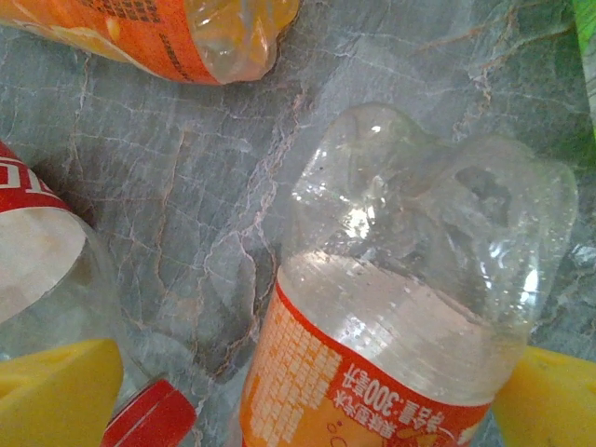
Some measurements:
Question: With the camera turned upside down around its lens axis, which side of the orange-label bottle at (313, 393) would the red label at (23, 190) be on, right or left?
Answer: right

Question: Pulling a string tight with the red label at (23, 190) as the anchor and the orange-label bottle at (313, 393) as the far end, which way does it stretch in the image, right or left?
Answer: right

